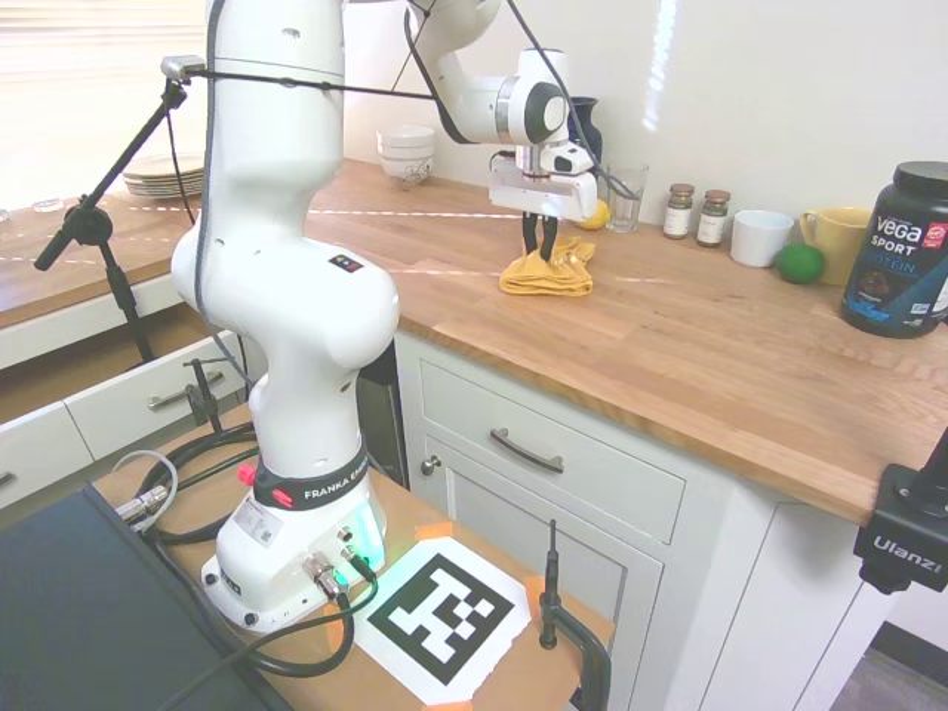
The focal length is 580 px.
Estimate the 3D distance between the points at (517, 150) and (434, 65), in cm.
22.6
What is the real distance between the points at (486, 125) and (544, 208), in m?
0.19
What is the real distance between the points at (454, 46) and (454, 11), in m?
0.06
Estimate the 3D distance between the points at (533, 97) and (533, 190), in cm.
19.6
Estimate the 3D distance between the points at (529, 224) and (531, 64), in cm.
26.8
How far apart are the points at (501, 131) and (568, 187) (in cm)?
16.3
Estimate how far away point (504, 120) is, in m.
0.84
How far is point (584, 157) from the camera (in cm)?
93.1
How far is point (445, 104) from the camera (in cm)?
85.5
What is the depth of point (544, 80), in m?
0.84
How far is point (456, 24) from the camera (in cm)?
64.9
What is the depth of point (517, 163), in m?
0.97
